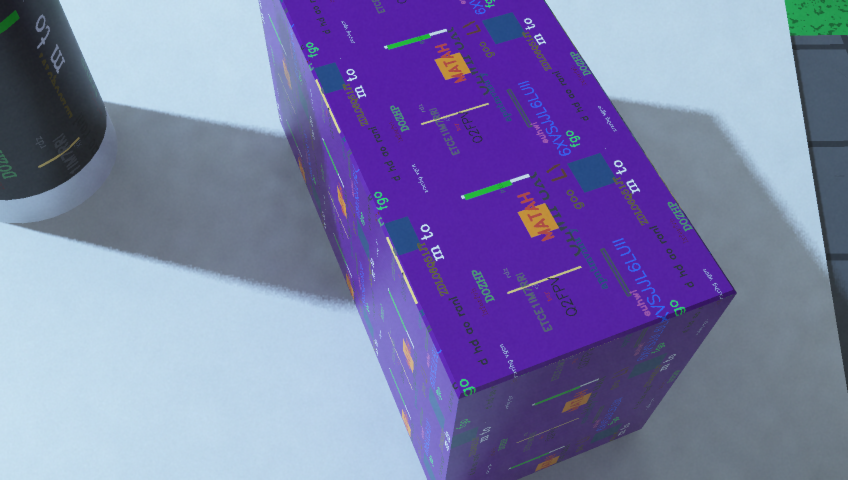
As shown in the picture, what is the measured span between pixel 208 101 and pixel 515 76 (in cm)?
15.8

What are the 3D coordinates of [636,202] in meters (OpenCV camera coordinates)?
(0.051, -0.009, 0.216)

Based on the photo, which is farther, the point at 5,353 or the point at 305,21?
the point at 5,353

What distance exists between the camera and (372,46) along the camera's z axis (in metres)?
0.240

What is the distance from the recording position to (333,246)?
0.311 m

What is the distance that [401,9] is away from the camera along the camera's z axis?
0.811 ft

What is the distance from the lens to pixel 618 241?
0.689 ft

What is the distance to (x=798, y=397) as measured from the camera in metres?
0.292

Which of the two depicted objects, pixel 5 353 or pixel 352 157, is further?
pixel 5 353

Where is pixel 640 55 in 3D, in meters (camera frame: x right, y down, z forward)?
(0.089, -0.076, 0.368)

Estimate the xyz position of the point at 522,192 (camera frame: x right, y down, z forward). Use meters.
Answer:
(0.024, -0.012, 0.216)

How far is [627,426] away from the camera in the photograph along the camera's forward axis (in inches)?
10.79

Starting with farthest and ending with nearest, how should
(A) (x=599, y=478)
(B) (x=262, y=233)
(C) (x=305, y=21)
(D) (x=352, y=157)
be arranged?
(B) (x=262, y=233)
(A) (x=599, y=478)
(C) (x=305, y=21)
(D) (x=352, y=157)

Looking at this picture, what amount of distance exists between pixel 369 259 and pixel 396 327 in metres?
0.021

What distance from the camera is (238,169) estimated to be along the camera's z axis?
0.334 metres

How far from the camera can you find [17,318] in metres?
0.300

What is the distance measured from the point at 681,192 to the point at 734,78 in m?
0.064

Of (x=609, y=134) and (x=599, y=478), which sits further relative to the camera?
(x=599, y=478)

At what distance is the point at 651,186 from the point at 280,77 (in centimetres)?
13.9

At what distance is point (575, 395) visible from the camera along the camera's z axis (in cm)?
22.3

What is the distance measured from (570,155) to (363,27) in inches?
2.67

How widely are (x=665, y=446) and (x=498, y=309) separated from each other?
0.114 m

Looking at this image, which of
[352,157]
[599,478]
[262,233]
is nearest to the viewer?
[352,157]
